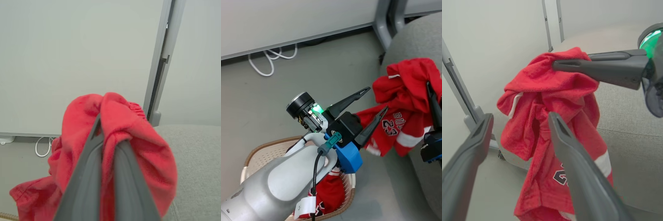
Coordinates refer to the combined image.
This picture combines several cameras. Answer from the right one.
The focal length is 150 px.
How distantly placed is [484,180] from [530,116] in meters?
0.644

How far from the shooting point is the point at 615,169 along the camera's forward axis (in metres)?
0.359

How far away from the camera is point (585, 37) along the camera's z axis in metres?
0.908

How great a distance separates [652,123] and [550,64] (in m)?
0.268

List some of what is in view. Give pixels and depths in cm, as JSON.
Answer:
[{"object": "hanging shorts", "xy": [548, 92], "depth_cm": 15.7}]

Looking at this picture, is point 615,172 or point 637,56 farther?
point 615,172

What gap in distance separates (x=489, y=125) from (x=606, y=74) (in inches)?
4.40

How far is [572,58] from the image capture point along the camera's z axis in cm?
15.8

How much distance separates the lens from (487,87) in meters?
0.785

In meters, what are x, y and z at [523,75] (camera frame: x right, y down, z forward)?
(-0.032, -0.040, 0.164)

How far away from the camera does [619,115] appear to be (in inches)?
13.94

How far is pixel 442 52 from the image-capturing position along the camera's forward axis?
0.530 m

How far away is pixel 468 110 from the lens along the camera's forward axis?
0.673 metres

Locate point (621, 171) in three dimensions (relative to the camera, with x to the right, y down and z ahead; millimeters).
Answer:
(147, 132, 355)

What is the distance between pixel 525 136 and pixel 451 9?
0.695m

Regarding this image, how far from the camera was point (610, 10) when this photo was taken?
3.807 ft

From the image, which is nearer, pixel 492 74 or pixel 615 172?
pixel 615 172

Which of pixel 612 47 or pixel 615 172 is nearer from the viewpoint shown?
pixel 615 172
